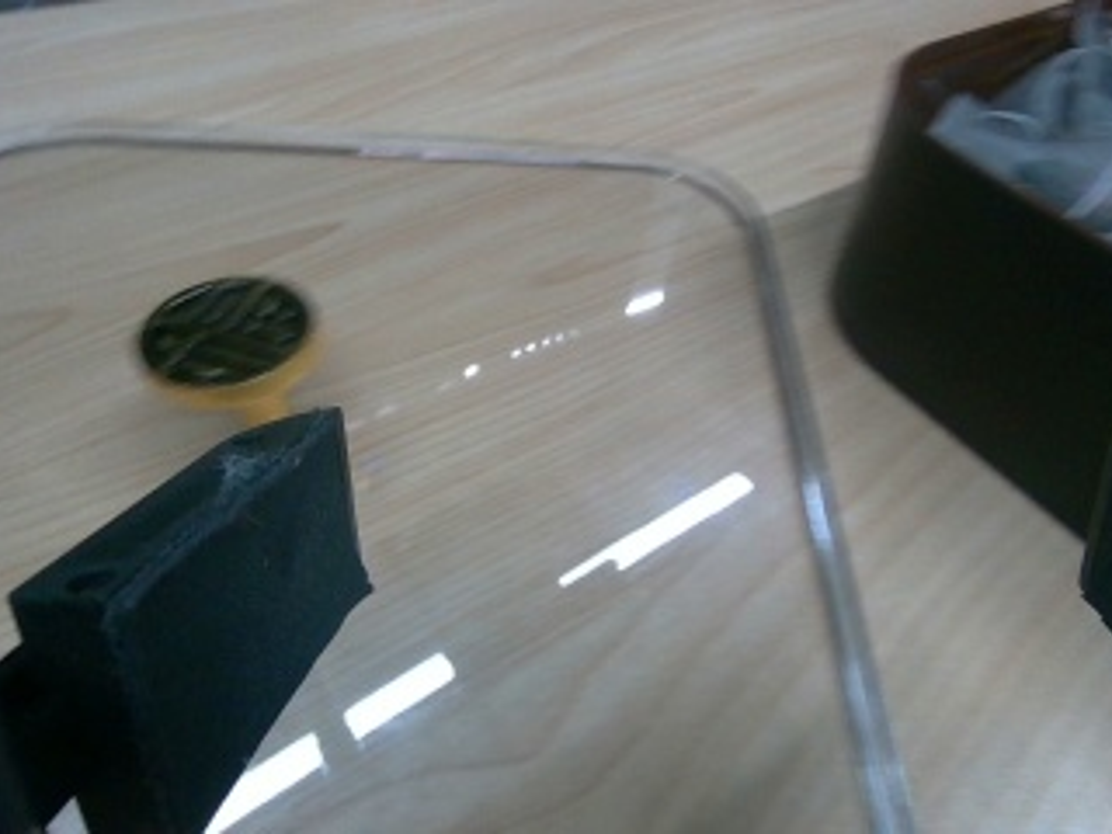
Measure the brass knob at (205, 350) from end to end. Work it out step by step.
Real size ≈ 3.2 cm
Opposite edges: (140, 350), (317, 350)
Size in pixels = 317 - 140 = 177 px
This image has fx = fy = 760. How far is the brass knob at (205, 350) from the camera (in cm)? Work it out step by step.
Distance from the camera = focal length · real size / size in pixels = 760 · 3.2 / 177 = 13.7 cm
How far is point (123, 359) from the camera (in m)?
0.184
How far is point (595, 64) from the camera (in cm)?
31.1
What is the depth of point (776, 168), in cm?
26.8
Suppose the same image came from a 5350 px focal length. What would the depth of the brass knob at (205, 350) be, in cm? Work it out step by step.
Distance from the camera = focal length · real size / size in pixels = 5350 · 3.2 / 177 = 96.7 cm
